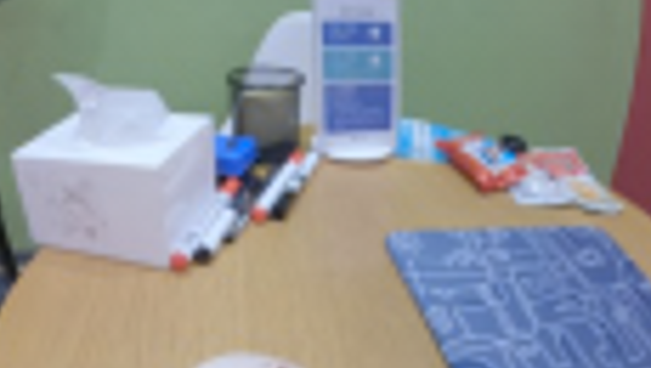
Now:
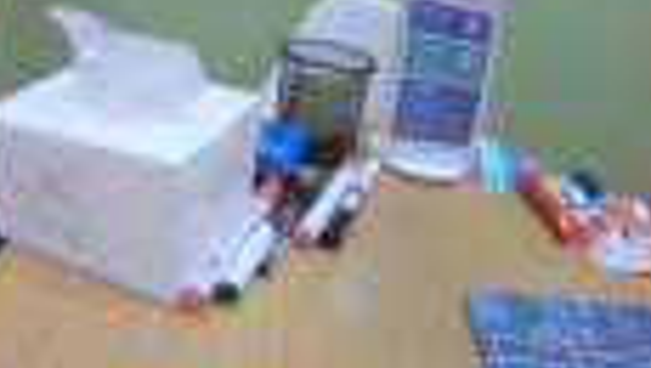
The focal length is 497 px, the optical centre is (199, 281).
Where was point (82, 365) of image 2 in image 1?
[108, 312]
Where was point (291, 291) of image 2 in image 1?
[251, 251]
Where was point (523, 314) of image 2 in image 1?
[439, 244]
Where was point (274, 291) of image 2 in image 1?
[239, 252]
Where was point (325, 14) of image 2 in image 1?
[278, 36]
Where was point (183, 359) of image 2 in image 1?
[177, 299]
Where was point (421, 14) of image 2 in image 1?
[331, 32]
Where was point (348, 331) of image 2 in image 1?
[293, 270]
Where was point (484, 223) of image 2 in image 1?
[409, 187]
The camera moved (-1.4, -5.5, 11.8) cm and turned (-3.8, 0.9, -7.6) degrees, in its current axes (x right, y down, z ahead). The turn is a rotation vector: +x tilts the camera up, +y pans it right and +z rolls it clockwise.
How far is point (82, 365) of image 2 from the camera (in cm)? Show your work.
Same point in image 1: (108, 312)
Lens distortion: small
Without the rotation = (108, 312) rotated by (3.8, -0.9, 7.6) degrees = (99, 266)
Shift in y = 266 − 365 = -99 px
Pixels from centre = 266 − 281 = -15 px
Depth = (focal length × move down − pixels from centre × move ahead) ÷ shift = (497 × (-5.5) − (-15) × 11.8) ÷ (-99) = (-2733.5 − (-177)) ÷ (-99) = -2556.5 ÷ (-99) = 25.8 cm
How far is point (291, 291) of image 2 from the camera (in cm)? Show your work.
Same point in image 1: (251, 251)
Lens distortion: small
Without the rotation = (251, 251) rotated by (3.8, -0.9, 7.6) degrees = (249, 225)
Shift in y = 225 − 291 = -66 px
Pixels from centre = 225 − 281 = -56 px
Depth = (focal length × move down − pixels from centre × move ahead) ÷ shift = (497 × (-5.5) − (-56) × 11.8) ÷ (-66) = (-2733.5 − (-660.8)) ÷ (-66) = -2072.7 ÷ (-66) = 31.4 cm
